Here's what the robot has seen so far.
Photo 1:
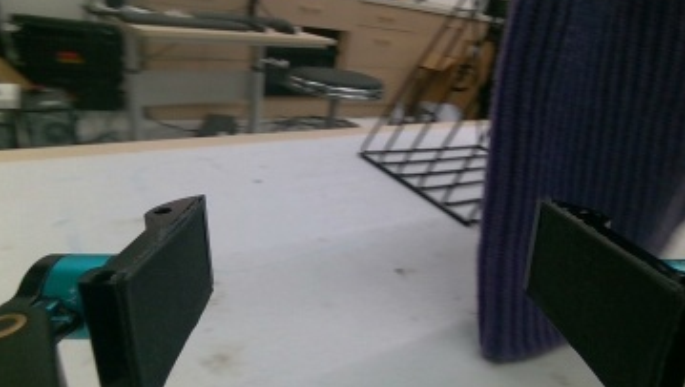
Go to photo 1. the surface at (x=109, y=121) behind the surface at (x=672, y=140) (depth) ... 221.1cm
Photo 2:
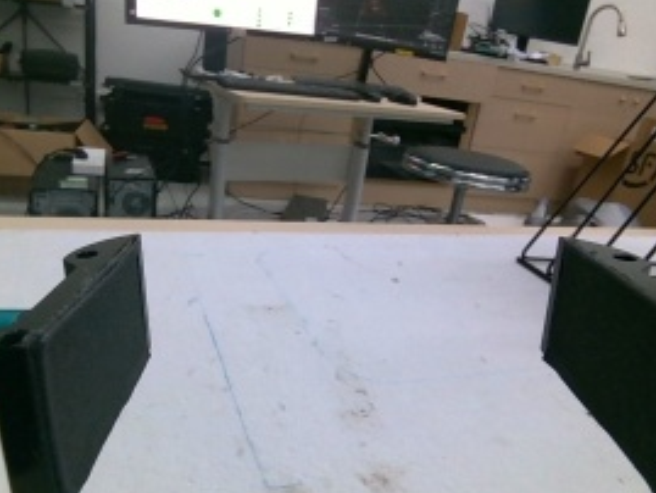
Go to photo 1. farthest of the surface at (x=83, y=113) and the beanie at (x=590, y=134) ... The surface at (x=83, y=113)
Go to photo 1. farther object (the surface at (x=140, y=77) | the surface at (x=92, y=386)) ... The surface at (x=140, y=77)
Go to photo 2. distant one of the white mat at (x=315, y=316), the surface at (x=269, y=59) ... The surface at (x=269, y=59)
